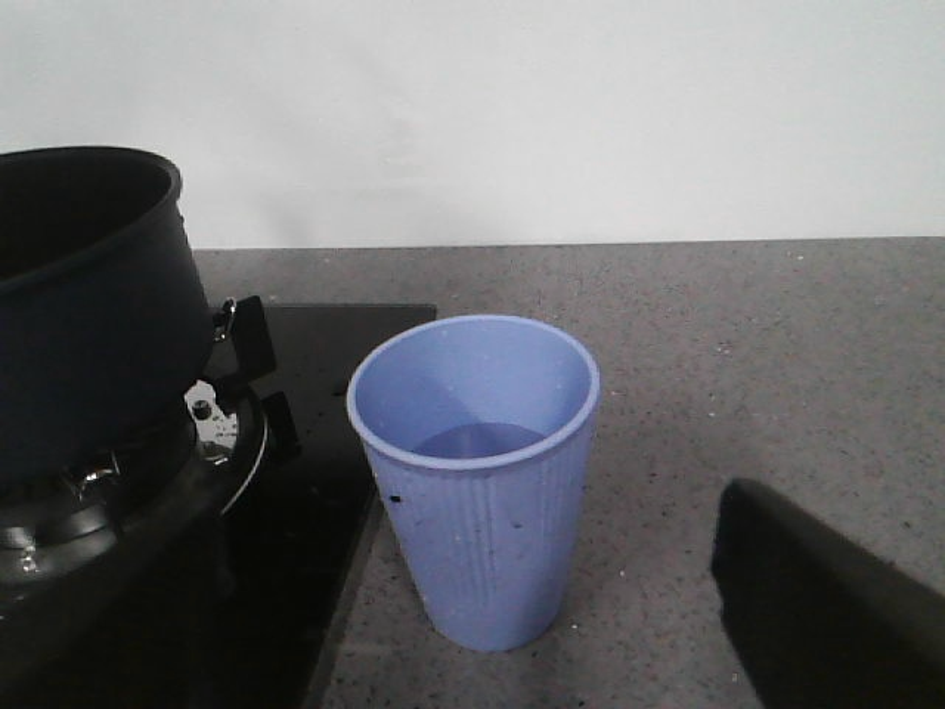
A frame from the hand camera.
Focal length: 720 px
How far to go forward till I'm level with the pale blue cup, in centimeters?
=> Approx. 8.0cm
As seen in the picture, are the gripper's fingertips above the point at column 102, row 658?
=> Yes
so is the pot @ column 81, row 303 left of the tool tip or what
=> Yes
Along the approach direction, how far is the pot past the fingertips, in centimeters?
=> Approx. 14.6cm
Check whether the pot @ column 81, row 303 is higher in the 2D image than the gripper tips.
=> Yes
